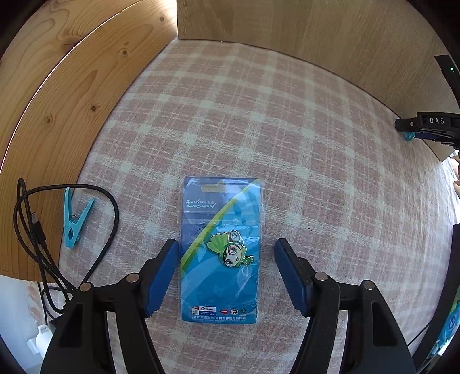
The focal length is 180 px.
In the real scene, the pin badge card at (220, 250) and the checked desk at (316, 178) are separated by 3.6 inches, point to point.
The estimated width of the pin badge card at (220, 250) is 2.0 inches.
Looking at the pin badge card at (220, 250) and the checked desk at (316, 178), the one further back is the checked desk.
